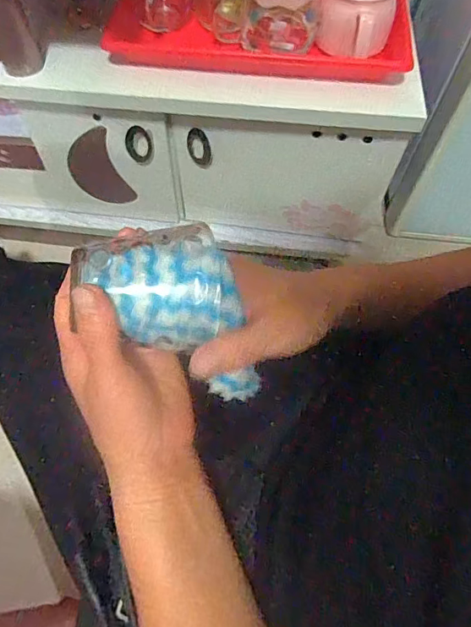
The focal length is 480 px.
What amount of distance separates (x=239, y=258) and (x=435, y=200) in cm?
67.3

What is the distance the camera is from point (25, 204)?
820mm

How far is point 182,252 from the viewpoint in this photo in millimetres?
283

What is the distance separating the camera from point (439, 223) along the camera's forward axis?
2.957 feet

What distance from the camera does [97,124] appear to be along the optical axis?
2.029ft

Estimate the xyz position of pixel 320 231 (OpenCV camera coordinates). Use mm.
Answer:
(143, -157, 821)

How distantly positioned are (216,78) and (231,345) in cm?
41.2

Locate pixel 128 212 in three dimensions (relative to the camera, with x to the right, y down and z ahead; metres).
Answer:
(-0.194, -0.194, 0.833)

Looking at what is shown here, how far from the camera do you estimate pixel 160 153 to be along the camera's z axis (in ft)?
2.225

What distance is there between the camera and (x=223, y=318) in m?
0.286

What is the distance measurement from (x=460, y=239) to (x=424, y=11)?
430 mm

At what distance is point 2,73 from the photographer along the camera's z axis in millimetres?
533

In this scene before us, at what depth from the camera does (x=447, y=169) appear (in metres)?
0.764

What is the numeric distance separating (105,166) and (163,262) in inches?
19.75

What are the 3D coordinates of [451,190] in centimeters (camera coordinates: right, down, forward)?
(36.4, -22.4, 81.3)

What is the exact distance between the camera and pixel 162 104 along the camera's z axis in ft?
1.790
